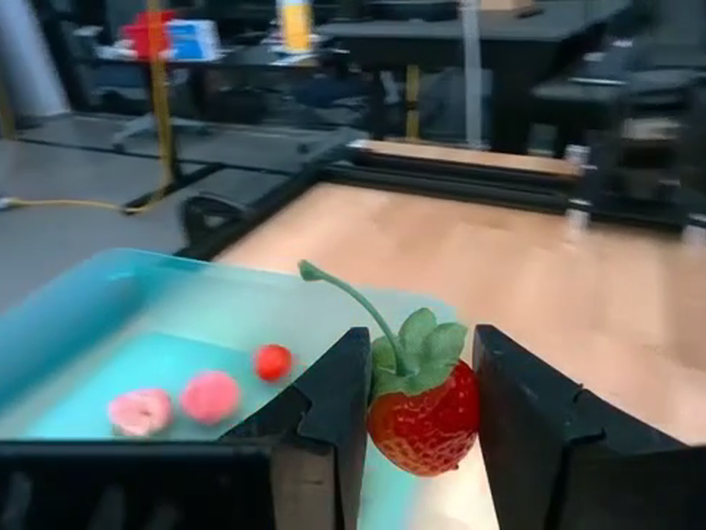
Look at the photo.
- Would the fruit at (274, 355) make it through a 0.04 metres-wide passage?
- Yes.
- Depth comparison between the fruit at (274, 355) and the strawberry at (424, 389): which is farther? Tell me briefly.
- The fruit is farther.
